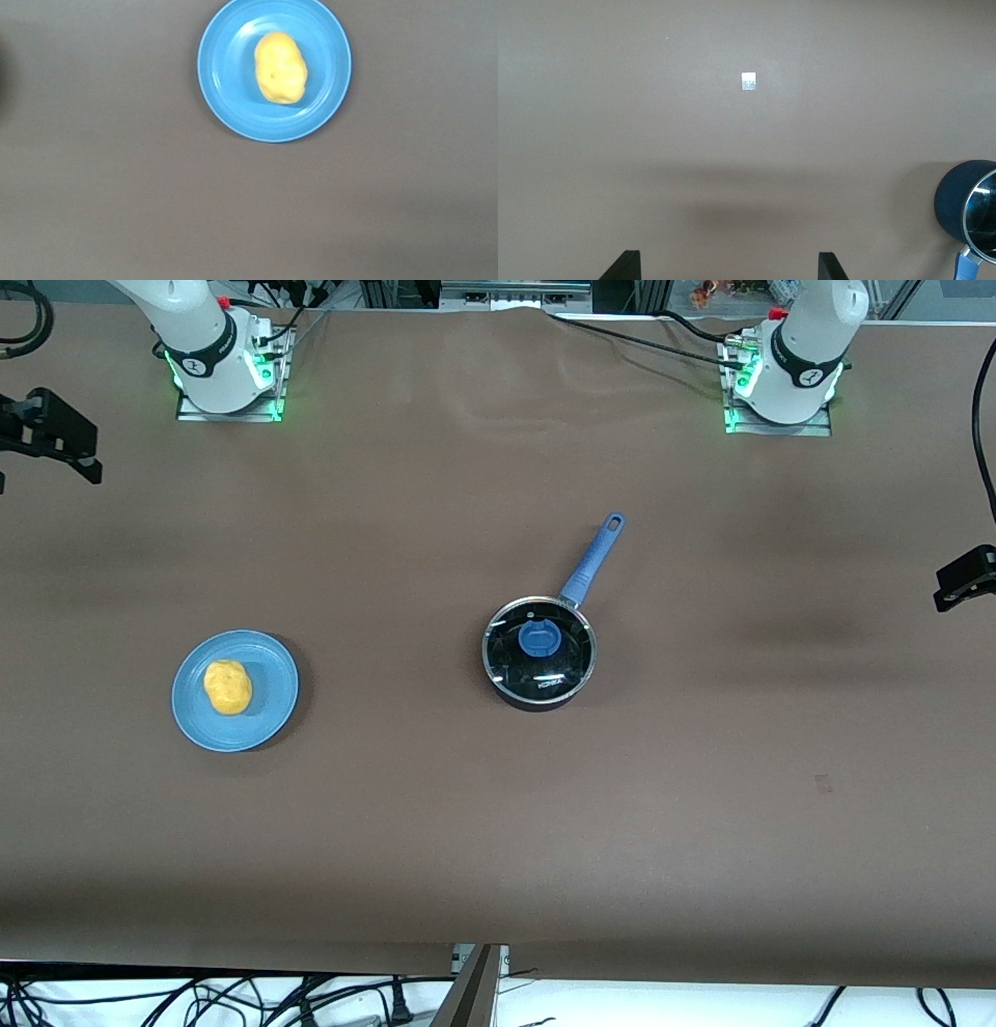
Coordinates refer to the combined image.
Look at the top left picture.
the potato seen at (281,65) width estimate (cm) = 6.5
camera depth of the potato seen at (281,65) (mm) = 568
